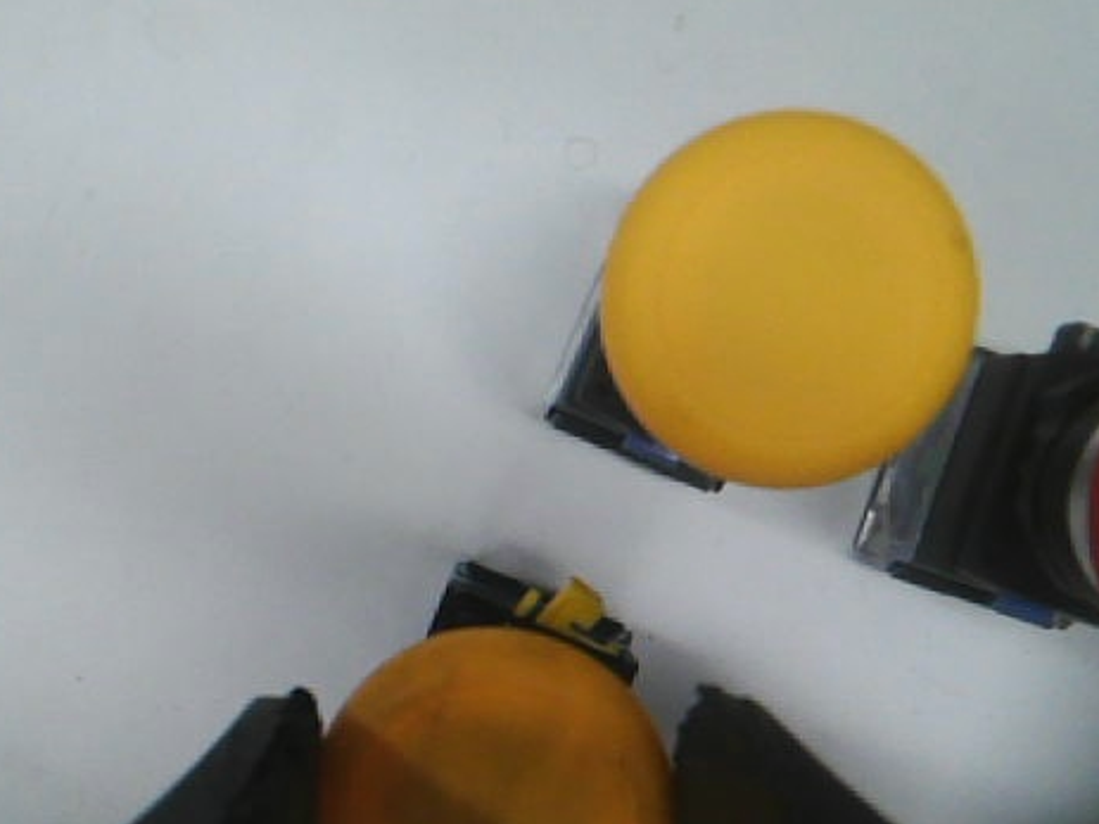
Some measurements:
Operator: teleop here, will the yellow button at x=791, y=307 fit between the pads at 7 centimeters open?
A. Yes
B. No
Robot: A
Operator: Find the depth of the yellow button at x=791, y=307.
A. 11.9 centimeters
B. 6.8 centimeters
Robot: A
